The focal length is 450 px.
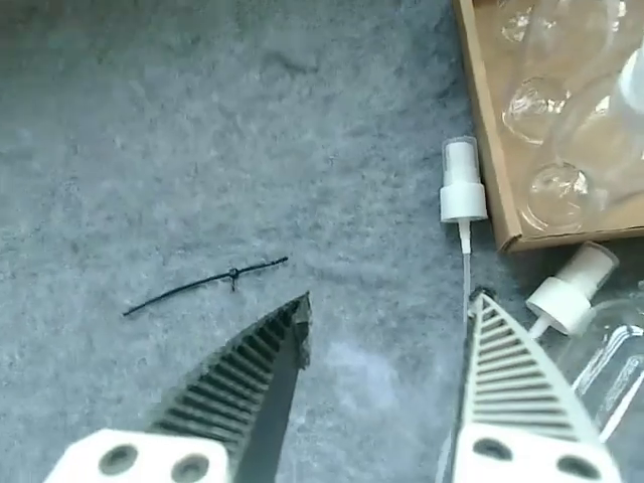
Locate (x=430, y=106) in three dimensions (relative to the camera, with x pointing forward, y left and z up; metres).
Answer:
(0.255, -0.061, 0.076)

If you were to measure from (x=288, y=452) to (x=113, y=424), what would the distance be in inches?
4.31

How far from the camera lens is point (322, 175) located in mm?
264

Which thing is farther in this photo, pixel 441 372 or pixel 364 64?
pixel 364 64

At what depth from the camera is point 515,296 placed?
0.750ft

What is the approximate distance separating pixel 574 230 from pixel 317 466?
0.177 metres

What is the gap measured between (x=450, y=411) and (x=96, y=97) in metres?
0.298

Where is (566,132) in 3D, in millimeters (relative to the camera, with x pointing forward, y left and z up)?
(234, -126, 56)

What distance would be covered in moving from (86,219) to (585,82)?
1.001ft

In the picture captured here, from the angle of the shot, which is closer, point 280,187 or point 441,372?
point 441,372

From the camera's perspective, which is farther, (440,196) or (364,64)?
(364,64)

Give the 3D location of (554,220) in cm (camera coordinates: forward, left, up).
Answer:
(22.7, -11.6, 1.0)

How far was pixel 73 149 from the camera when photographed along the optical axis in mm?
310

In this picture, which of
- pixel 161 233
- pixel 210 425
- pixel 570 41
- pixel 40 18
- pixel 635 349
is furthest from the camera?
pixel 40 18

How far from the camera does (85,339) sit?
284mm

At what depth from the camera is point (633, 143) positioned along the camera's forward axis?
226mm

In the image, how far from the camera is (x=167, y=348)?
0.885 feet

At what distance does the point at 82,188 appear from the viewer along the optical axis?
0.303 metres

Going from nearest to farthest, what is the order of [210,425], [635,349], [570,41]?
[210,425], [635,349], [570,41]

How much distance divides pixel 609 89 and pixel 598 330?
123 millimetres

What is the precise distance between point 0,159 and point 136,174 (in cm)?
11.4

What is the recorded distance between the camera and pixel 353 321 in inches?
9.67

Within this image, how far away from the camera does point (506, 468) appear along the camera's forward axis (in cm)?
6.9
